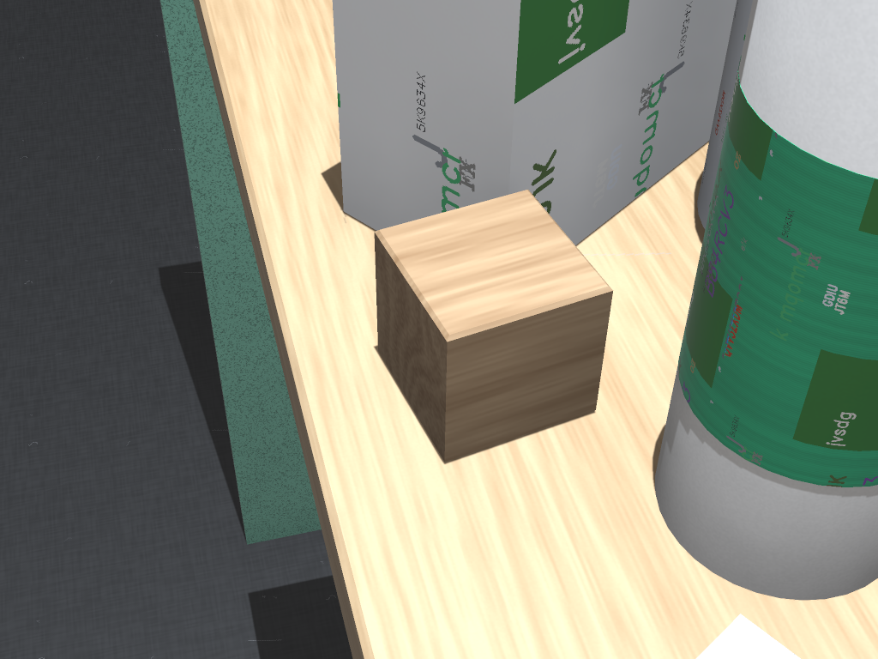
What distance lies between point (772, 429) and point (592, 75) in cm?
12.2

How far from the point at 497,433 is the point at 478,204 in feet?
0.19

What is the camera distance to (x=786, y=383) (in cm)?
23.5

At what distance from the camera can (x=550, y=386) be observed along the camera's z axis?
302 millimetres

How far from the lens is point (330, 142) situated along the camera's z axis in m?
0.41

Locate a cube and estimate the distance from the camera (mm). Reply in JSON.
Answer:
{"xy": [490, 322], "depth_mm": 278}

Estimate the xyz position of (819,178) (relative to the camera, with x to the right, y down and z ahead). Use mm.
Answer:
(64, -25, 205)

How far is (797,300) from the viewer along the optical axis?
0.22 meters

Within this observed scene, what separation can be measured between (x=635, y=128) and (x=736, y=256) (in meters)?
0.14

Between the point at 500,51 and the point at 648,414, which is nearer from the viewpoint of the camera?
the point at 500,51

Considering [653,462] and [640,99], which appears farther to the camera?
[640,99]

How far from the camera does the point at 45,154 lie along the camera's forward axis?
1.51 metres

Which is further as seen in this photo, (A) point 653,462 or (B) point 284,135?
(B) point 284,135

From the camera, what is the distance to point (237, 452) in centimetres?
100.1

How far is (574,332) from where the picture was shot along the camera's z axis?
0.958ft

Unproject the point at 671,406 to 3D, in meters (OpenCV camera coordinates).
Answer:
(0.053, 0.018, 0.280)

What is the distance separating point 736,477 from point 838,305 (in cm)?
5.5

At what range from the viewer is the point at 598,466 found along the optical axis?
0.30 meters
